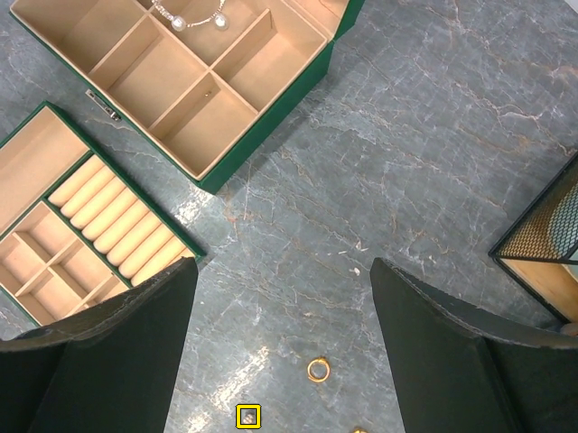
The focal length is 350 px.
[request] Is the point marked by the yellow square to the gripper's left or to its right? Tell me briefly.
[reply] Left, no doubt.
